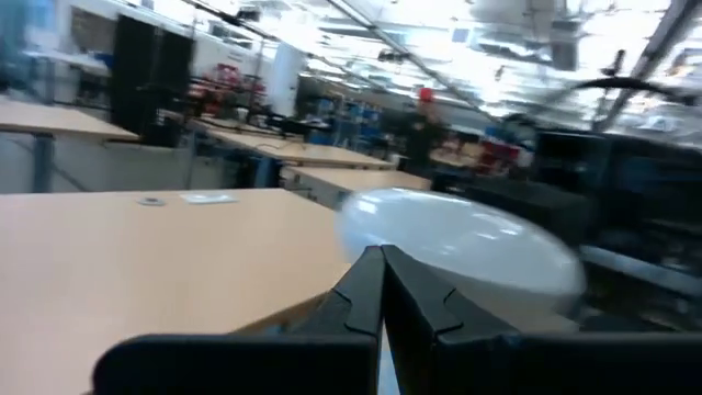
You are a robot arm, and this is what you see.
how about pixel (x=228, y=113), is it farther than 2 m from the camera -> Yep.
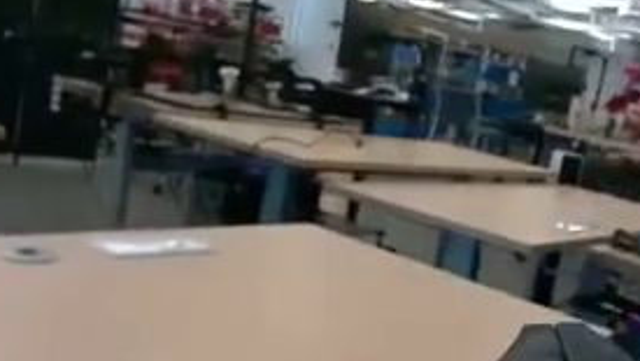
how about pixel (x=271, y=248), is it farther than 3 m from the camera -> Nope.
